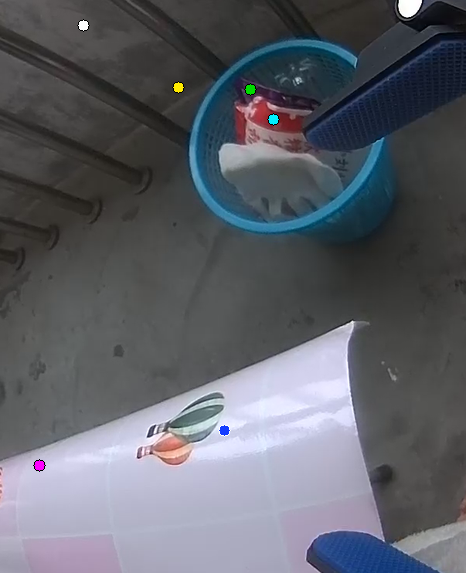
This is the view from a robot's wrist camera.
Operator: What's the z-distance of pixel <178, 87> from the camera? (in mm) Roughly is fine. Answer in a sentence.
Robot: Pixel <178, 87> appears at a camera distance of 831 millimeters.
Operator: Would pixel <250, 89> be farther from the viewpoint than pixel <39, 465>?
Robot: Yes.
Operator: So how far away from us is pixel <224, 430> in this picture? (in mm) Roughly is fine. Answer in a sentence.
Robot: The picture puts pixel <224, 430> at a depth of 197 millimeters.
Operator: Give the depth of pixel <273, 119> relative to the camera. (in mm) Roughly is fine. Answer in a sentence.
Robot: From where the picture was taken, pixel <273, 119> is about 464 millimeters away.
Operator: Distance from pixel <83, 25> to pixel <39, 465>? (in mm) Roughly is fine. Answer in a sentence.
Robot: Measured point to point, pixel <39, 465> and pixel <83, 25> are 658 millimeters apart.
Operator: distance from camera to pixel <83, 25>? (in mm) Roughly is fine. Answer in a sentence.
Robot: From the look of it, pixel <83, 25> is 645 millimeters from the camera.
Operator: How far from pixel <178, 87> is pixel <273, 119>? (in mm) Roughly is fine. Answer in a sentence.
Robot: A string stretched from pixel <273, 119> to pixel <178, 87> would measure 442 millimeters.
